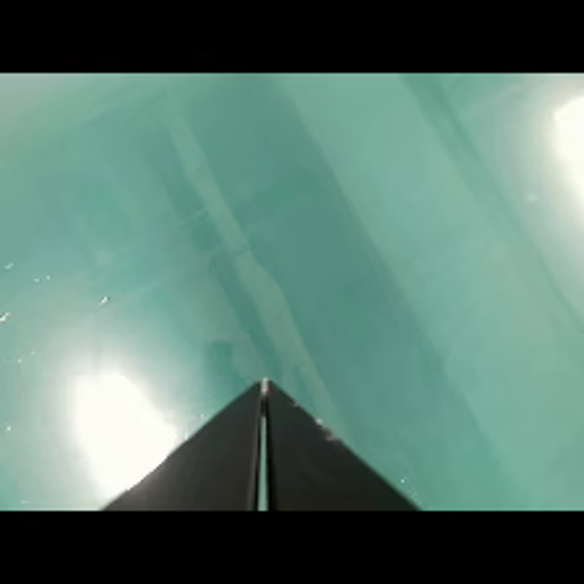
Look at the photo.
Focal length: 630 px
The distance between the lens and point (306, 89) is 51.0 cm.
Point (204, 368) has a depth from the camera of 47.2 cm.
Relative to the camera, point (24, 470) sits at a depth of 46.0 cm.
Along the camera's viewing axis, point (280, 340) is 47.5 cm out.
